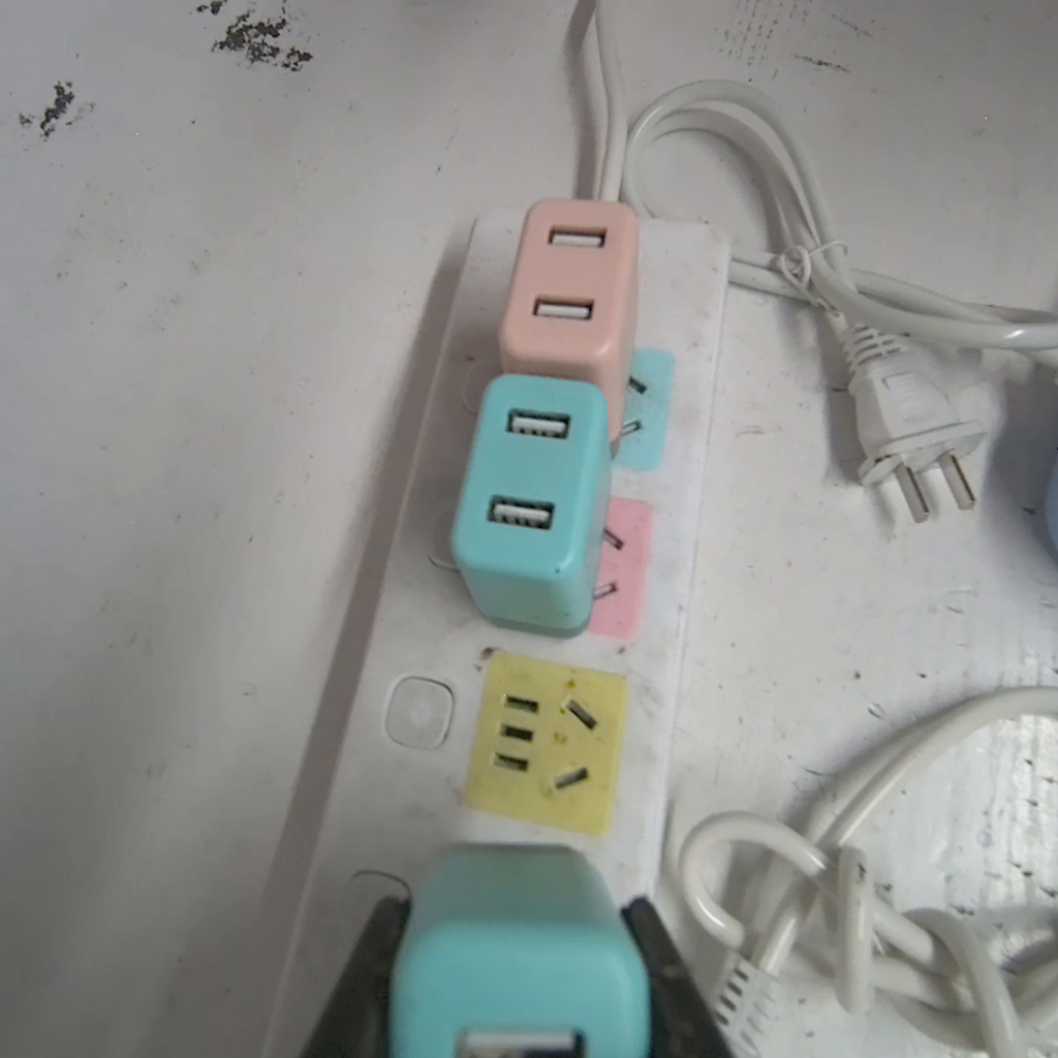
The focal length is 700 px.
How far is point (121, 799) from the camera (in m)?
0.201
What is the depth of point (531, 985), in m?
0.068
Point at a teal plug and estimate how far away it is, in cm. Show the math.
Location: (520, 974)
Endpoints: (390, 1005), (650, 1008)
Span in the image = √((650 - 390)² + (1008 - 1005)²) = 260 px
Actual span ≈ 2.5 cm
Distance = focal length × actual span / span in the image = 700 × 2.5 / 260 = 6.7 cm
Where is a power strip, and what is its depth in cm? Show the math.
Location: (396, 815)
Endpoints: (371, 636), (672, 724)
Span in the image = √((672 - 371)² + (724 - 636)²) = 314 px
Actual span ≈ 7.6 cm
Distance = focal length × actual span / span in the image = 700 × 7.6 / 314 = 16.9 cm
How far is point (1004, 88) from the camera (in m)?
0.242
